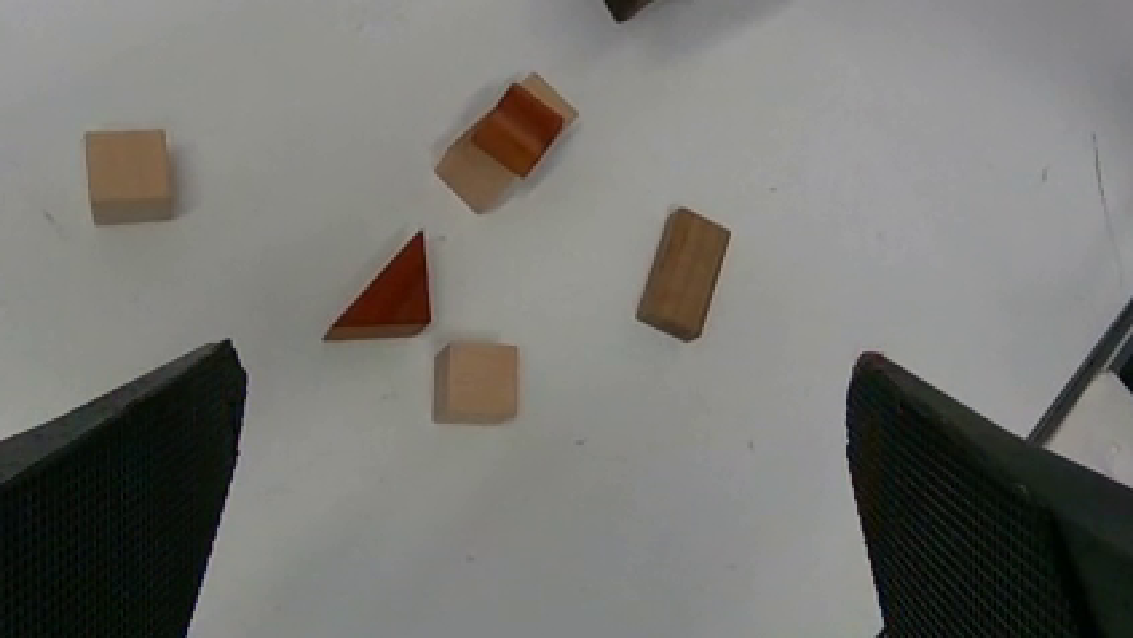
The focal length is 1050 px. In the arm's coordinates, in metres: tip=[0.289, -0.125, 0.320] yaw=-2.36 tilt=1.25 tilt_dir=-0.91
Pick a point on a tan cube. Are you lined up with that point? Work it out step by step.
Tan cube: pixel (472, 371)
Going straight down, the gripper lands at: (308, 530)
Error right in the picture ≈ 0.058 m
Error up in the picture ≈ 0.066 m
Picture right, in the arm's axes = (cos(yaw), sin(yaw)) = (cos(-2.36), sin(-2.36)) = (-0.710, -0.704)
Picture up, in the arm's axes = (-sin(yaw), cos(yaw)) = (0.704, -0.710)
Move = error right × picture right + error up × picture up = 0.058 × (-0.710, -0.704) + 0.066 × (0.704, -0.710) = (0.005, -0.088) m
Target = tip + move = (0.289, -0.125) + (0.005, -0.088) = (0.294, -0.213) m
Length of the move = √(0.005² + (-0.088)²) = 0.088 m
Lined up (within 0.02 m)? 0.088 ≥ 0.02, so no
